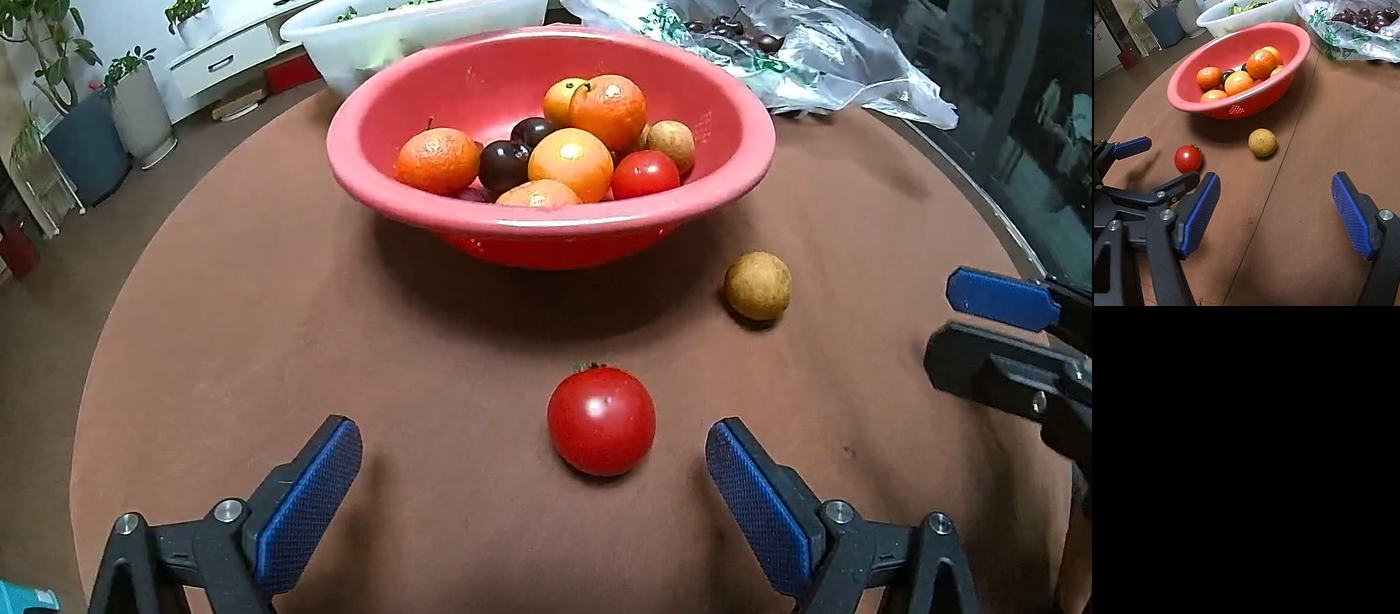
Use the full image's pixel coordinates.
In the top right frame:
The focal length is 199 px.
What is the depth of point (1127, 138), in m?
0.297
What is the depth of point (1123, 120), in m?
0.348
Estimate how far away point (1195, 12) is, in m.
1.899
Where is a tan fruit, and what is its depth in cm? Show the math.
Position in the image: (1262, 143)
Opposite edges: (1259, 128), (1266, 157)
Size in the image = √((1266 − 1259)² + (157 − 128)²) = 30 px
Actual size ≈ 2.9 cm
Depth = focal length × actual size ÷ size in the image = 199 × 2.9 ÷ 30 = 19.2 cm
